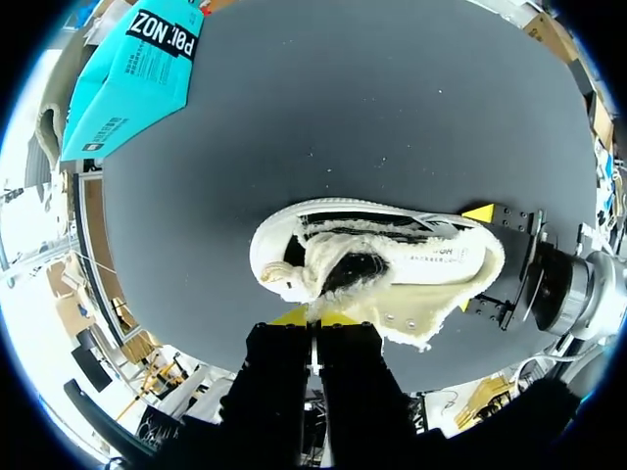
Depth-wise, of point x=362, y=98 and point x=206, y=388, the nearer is point x=362, y=98.
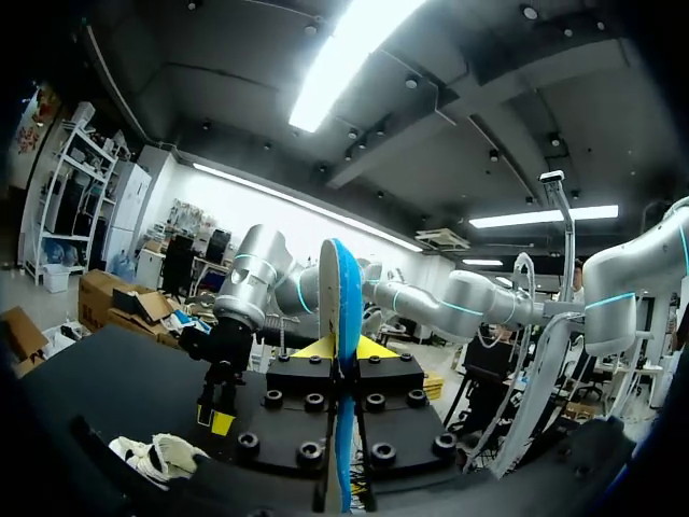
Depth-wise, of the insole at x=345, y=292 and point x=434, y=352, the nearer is the insole at x=345, y=292.
